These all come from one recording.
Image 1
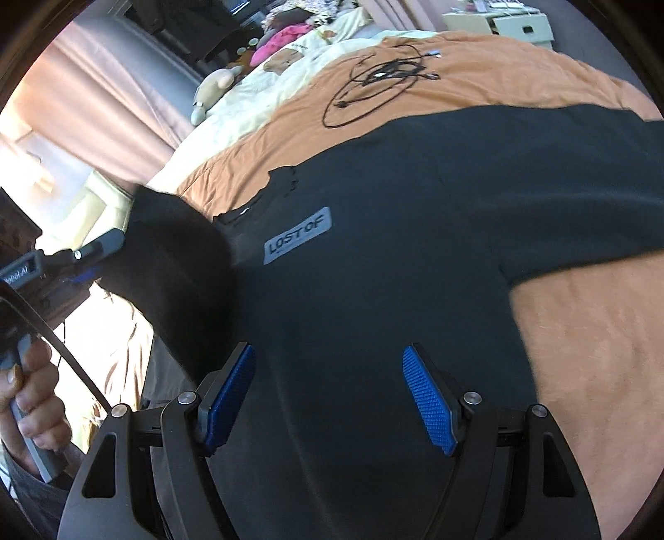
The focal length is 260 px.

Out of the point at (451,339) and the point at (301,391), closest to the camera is the point at (451,339).
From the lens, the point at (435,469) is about 112 mm away.
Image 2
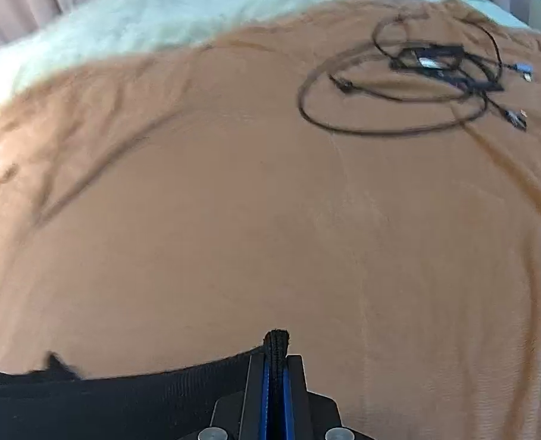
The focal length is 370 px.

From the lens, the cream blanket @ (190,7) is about 764 mm away.
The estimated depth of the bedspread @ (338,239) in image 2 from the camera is 245 mm.
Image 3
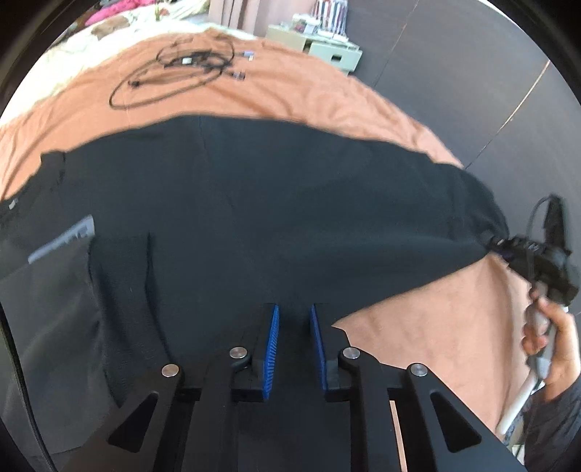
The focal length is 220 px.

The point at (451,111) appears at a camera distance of 703 mm.
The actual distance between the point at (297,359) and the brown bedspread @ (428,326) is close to 117 mm.
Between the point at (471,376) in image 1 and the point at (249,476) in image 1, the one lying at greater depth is the point at (249,476) in image 1.
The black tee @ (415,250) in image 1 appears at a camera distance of 195 mm.
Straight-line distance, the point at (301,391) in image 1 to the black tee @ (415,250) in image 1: 138 mm.
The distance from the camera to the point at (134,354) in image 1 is 528 mm.
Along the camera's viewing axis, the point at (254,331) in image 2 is 210 mm out.
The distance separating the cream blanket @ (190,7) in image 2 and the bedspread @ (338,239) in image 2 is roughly 757 mm.
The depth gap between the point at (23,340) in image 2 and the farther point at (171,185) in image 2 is 92 mm.
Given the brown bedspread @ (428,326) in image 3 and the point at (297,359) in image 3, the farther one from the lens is the brown bedspread @ (428,326) in image 3.
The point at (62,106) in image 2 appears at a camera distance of 618 mm.
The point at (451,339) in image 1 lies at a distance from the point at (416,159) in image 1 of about 190 mm.
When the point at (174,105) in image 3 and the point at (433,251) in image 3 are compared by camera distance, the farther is the point at (174,105) in image 3.
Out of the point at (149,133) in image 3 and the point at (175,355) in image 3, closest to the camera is the point at (175,355) in image 3.
